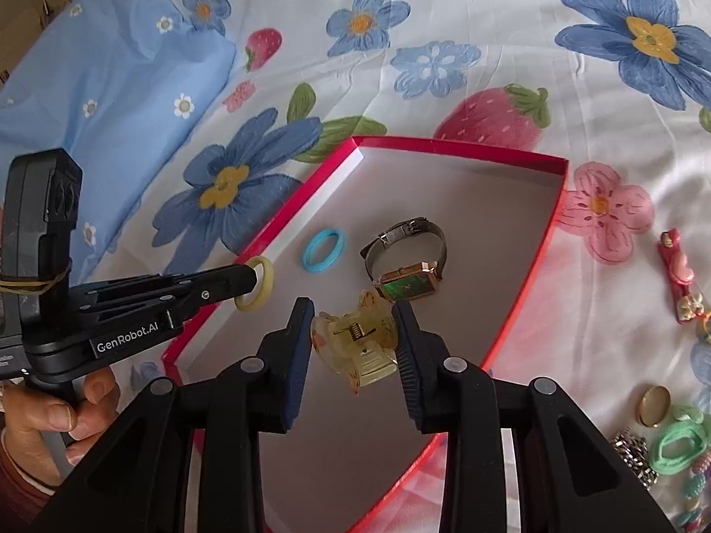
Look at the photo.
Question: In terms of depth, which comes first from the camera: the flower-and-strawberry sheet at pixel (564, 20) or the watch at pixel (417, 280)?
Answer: Between the flower-and-strawberry sheet at pixel (564, 20) and the watch at pixel (417, 280), the one that comes first in depth is the watch.

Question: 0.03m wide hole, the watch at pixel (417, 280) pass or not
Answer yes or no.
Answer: No.

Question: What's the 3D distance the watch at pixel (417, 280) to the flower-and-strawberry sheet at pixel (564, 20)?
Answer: As the crow flies, the watch at pixel (417, 280) to the flower-and-strawberry sheet at pixel (564, 20) is 15.3in.

